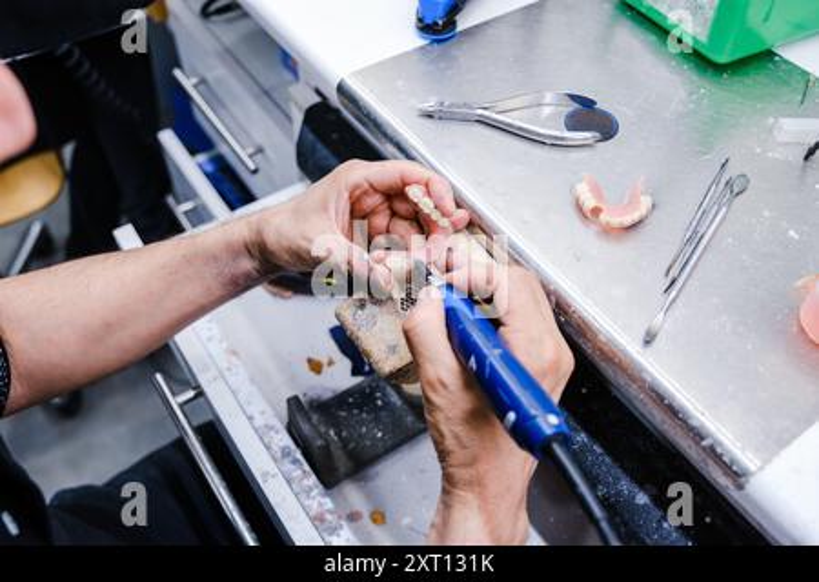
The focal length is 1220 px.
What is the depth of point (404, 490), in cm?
91.0
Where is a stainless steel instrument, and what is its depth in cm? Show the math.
Location: (521, 126)
Opposite edges: (419, 106), (616, 124)
Size in the image = √((616 − 419)² + (124 − 106)²) = 198 px
Real size ≈ 14.9 cm
Distance = focal length × real size / size in the image = 1220 × 14.9 / 198 = 91.8 cm
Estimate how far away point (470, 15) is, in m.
1.031
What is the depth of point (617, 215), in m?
0.848
